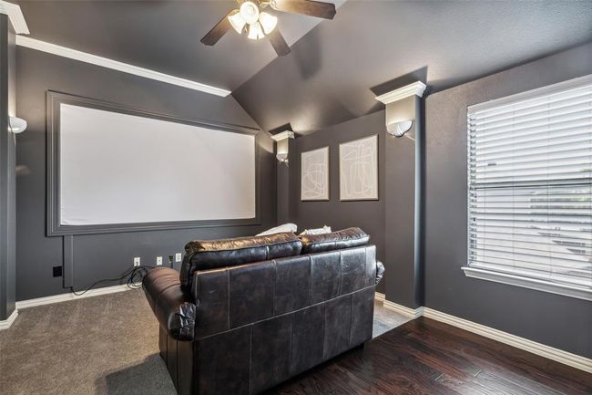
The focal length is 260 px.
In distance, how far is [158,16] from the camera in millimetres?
2605

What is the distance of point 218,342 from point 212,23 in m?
2.92

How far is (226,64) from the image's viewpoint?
350 centimetres

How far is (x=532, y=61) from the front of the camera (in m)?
2.10

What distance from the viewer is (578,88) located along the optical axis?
1887 mm

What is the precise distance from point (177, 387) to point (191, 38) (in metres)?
3.26

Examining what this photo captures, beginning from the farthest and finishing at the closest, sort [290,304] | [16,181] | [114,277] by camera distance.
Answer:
[114,277], [16,181], [290,304]

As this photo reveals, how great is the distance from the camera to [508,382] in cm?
175

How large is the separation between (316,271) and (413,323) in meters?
1.55

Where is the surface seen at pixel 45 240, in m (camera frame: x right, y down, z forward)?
(-2.87, 0.49, 2.99)

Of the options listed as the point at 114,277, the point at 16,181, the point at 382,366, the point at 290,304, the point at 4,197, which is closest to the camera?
the point at 290,304

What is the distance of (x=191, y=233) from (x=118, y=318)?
1.56 metres

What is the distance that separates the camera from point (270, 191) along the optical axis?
4891 millimetres

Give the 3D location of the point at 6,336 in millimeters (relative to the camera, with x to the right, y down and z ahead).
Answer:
(-2476, 1185, 2240)

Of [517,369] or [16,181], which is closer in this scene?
[517,369]

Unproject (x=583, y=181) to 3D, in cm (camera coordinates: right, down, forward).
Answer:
(206, -12, 188)

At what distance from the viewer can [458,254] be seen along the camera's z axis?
2.53 metres

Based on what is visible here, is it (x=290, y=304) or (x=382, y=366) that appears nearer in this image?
(x=290, y=304)

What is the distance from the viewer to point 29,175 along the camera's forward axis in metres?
2.91

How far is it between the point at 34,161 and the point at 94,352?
230 centimetres

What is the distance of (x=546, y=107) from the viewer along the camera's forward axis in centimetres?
205

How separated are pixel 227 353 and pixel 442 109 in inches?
111

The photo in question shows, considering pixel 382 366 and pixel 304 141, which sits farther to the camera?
pixel 304 141
